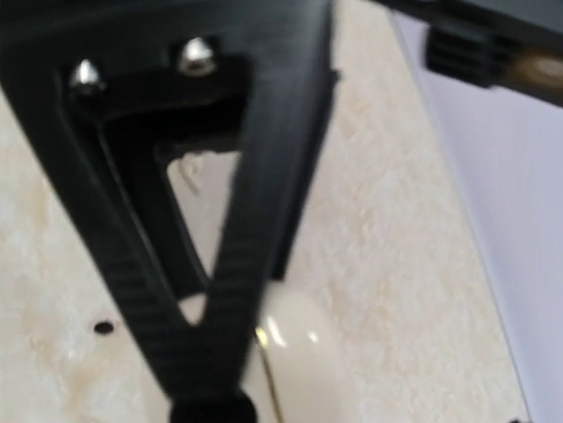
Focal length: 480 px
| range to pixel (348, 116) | 54.1 centimetres |
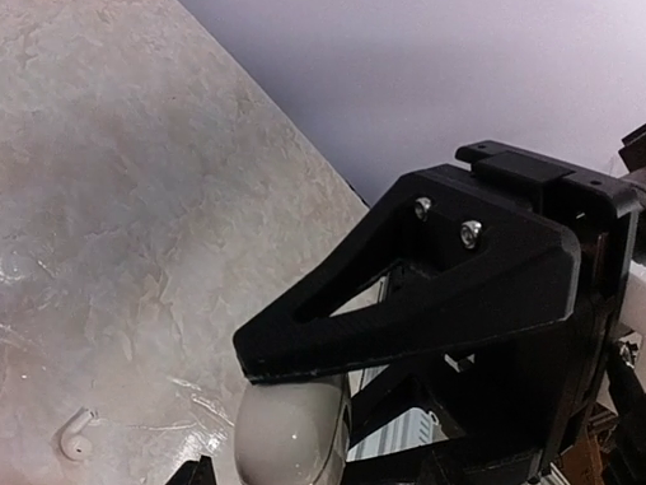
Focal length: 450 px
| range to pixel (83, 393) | 22.8 centimetres |
